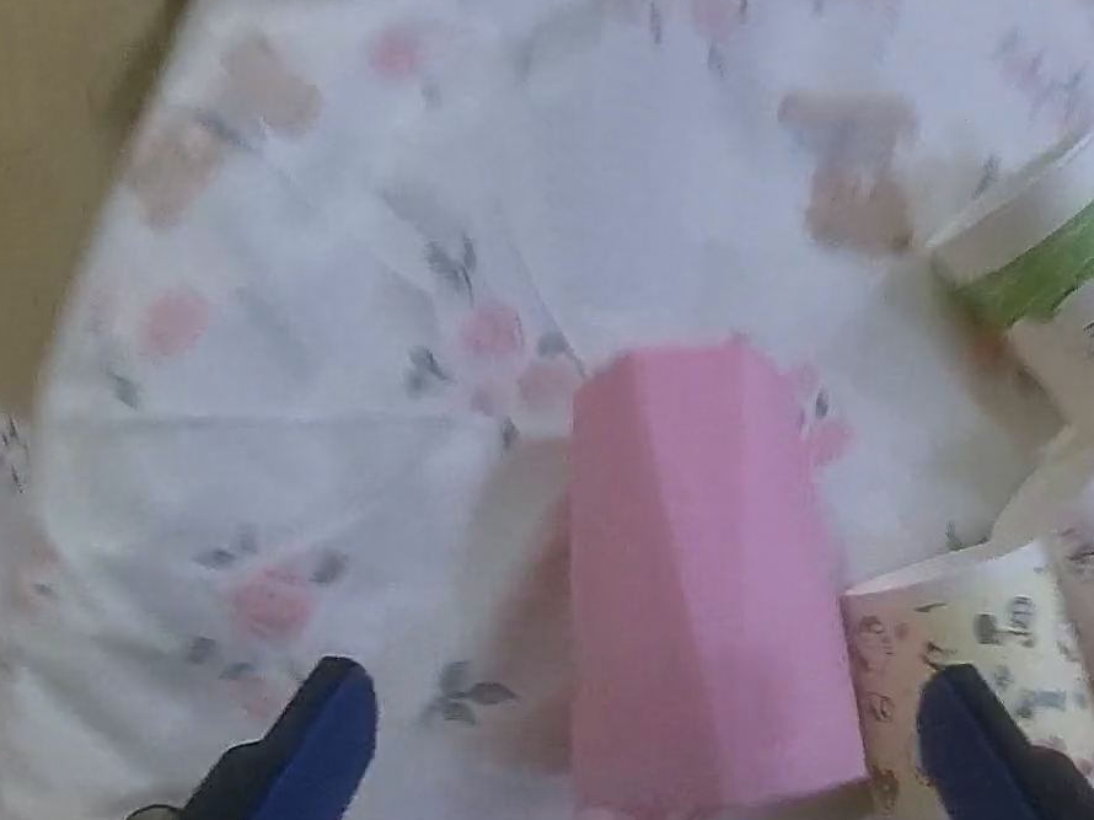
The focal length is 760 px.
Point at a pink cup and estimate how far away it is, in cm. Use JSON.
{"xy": [712, 689], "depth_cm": 13.6}
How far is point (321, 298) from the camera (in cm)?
17.6
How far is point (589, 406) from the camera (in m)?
0.165
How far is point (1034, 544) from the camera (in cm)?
16.2
